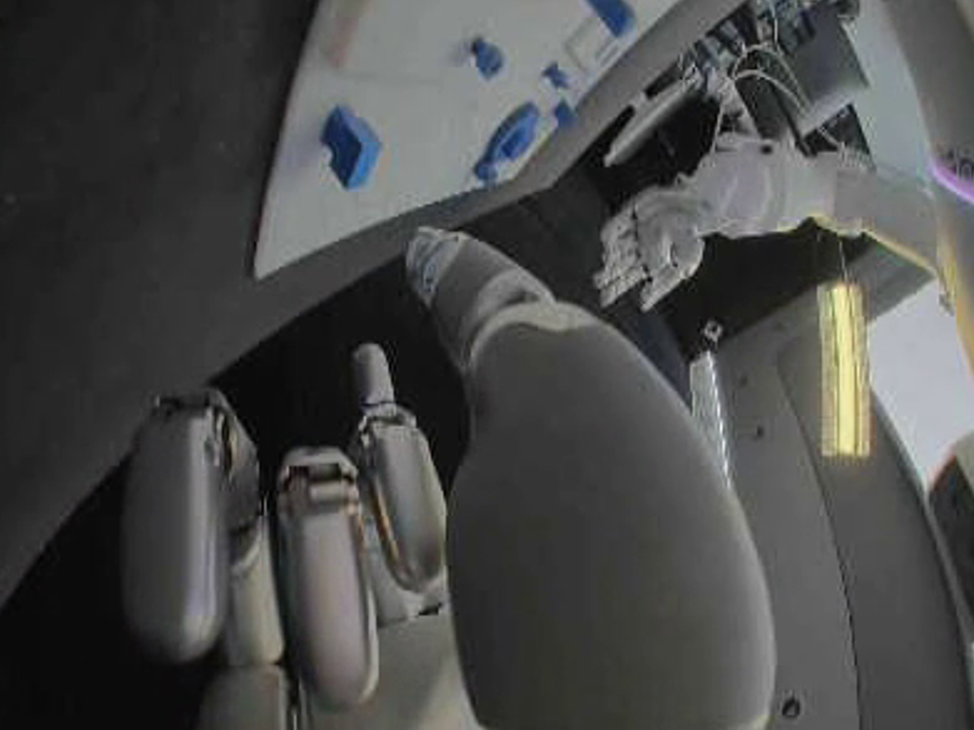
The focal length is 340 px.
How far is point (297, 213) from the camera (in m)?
0.16
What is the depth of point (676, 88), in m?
1.08
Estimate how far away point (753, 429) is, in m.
1.81
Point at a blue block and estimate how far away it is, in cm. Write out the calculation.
Pixel: (354, 148)
Edges: (335, 173), (362, 120)
Apparent span = sqrt((362 - 335)^2 + (173 - 120)^2) = 59 px
Physical span ≈ 2.2 cm
Depth = focal length * physical span / apparent span = 340 * 2.2 / 59 = 12.7 cm
